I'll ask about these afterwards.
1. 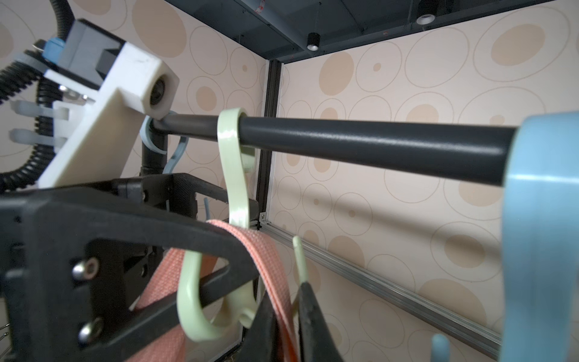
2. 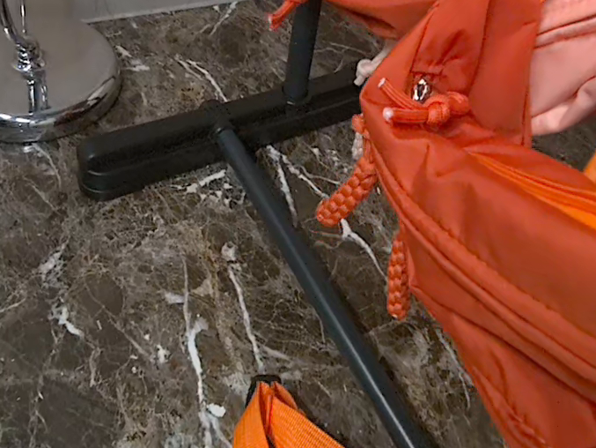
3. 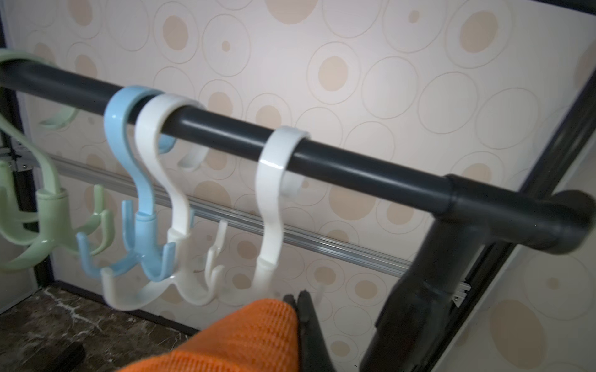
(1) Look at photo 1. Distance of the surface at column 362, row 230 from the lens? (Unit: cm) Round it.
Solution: 51
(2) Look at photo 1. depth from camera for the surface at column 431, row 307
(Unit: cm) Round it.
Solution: 40
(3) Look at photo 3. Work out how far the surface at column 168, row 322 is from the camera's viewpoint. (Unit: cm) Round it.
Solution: 68
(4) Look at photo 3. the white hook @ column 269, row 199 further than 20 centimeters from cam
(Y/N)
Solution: N
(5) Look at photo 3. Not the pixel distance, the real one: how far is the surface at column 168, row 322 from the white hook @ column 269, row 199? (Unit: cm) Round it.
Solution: 82
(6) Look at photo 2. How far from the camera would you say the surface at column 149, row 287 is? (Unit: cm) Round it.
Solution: 46
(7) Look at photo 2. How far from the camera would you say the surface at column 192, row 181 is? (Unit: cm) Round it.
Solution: 52
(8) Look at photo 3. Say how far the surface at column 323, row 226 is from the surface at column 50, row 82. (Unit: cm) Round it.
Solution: 48
